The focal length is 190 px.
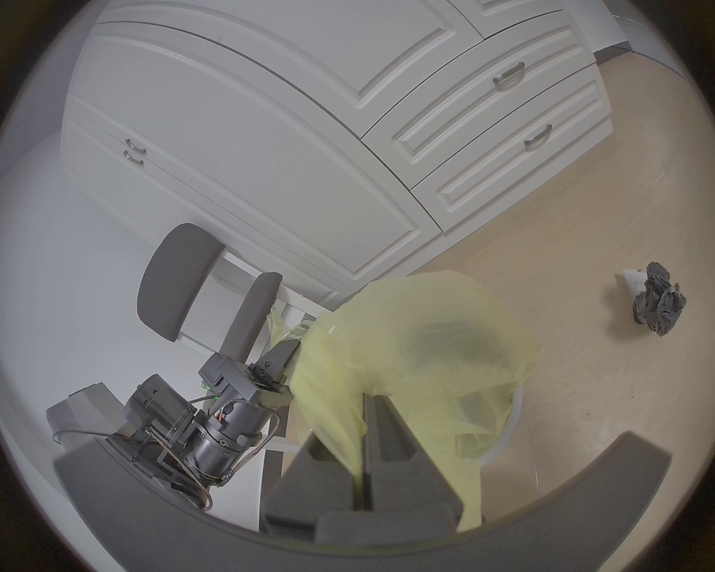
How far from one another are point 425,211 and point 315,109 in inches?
15.32

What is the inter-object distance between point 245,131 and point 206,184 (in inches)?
8.13

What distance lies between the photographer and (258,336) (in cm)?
30.8

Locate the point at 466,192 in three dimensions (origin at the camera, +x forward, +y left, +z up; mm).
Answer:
(464, -304, 261)

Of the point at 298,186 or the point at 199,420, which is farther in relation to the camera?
the point at 298,186

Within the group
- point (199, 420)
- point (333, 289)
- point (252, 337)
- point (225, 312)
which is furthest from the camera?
point (225, 312)

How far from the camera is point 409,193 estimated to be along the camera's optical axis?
1.578 feet

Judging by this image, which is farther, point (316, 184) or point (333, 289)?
point (333, 289)

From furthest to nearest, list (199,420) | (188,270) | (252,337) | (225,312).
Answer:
(225,312) → (188,270) → (252,337) → (199,420)

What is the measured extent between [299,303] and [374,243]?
344mm

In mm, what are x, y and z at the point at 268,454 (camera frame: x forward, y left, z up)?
(685, 421, -793)

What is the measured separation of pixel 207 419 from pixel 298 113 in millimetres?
557

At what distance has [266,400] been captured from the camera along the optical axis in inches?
5.72

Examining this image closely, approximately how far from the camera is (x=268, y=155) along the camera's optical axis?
15.83 inches

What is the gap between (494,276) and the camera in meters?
0.452

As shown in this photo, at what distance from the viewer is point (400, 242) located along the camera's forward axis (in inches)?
23.83

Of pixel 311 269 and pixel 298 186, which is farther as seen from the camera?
pixel 311 269

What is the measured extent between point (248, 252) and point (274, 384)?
1.933 ft

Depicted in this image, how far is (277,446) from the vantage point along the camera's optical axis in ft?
1.128

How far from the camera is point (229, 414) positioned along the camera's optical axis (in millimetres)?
139

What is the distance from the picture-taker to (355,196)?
0.491 m

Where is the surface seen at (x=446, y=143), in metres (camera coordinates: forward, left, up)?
(0.375, -0.216, 0.344)

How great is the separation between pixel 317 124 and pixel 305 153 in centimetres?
7.4
